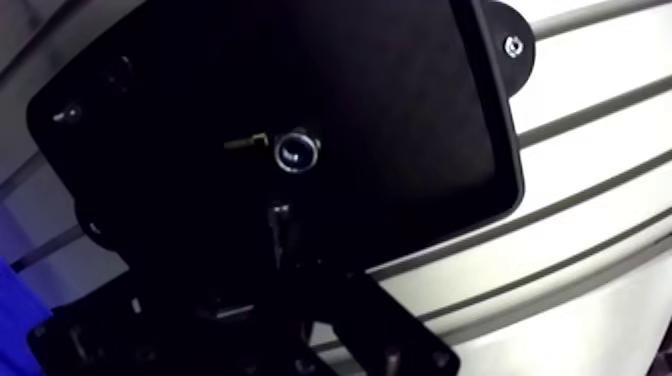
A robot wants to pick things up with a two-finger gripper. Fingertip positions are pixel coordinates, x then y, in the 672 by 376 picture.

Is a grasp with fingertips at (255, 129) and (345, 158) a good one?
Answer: No

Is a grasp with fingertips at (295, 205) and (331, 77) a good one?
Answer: No

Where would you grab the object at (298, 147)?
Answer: [[278, 174], [305, 104]]

